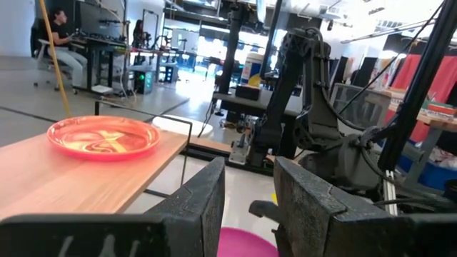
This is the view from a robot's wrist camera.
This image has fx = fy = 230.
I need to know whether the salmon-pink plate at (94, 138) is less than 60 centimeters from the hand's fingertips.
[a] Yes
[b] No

[a]

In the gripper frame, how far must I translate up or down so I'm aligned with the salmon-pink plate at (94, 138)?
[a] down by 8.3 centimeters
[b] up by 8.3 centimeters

[a]

